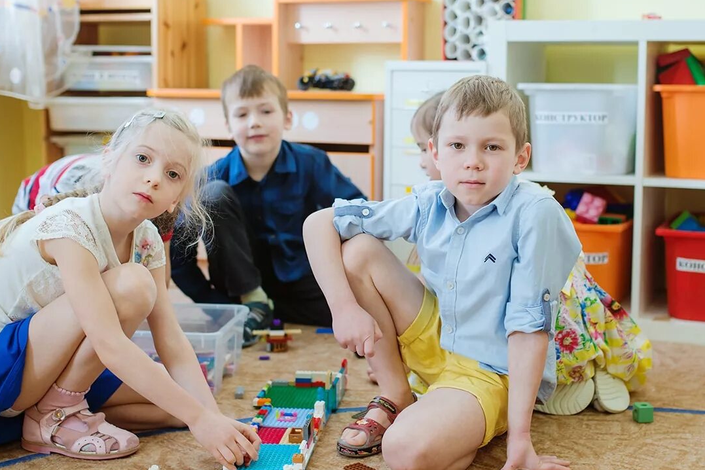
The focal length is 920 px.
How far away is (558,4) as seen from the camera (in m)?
2.63

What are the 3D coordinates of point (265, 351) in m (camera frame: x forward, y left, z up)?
(1.98, 0.19, -0.25)

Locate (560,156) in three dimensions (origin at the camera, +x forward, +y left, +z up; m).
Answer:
(2.20, -0.49, 0.19)

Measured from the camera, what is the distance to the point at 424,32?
111 inches

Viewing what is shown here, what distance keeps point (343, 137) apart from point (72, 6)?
37.3 inches

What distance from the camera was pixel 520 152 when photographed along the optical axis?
1330 mm

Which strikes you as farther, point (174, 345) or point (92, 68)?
point (92, 68)

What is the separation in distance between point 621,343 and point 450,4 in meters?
1.34

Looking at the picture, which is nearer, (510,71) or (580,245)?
(580,245)

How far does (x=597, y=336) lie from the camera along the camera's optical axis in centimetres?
161

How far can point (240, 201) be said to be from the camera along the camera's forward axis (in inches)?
85.1

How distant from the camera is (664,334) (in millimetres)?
2134

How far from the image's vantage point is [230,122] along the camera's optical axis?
2121 millimetres

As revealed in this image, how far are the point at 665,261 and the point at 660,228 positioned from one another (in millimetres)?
331

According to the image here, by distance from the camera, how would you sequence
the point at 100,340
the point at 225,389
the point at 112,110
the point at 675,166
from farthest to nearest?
the point at 112,110 > the point at 675,166 > the point at 225,389 > the point at 100,340

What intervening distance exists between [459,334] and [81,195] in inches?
24.7

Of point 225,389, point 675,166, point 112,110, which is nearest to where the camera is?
point 225,389

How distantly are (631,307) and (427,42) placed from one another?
1.08m

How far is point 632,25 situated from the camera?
2.10 m

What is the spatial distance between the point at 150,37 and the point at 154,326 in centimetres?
193

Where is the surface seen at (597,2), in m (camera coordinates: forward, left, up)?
(2.60, -0.68, 0.65)

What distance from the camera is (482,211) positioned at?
1345 millimetres

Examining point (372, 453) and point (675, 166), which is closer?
point (372, 453)
